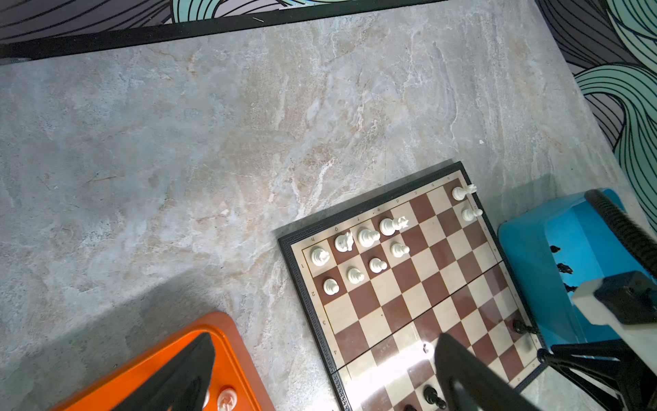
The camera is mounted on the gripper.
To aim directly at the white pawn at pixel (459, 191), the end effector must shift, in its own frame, down.
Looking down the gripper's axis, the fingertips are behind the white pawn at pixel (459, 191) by 23.7 centimetres.
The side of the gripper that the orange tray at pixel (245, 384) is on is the left.
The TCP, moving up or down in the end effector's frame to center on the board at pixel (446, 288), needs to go 12.9 centimetres down.
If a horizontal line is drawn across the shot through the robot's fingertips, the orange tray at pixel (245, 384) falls below it.
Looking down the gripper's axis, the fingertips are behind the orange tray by 4.9 centimetres.
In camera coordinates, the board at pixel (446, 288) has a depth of 29.8 centimetres.
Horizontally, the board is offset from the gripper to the right.
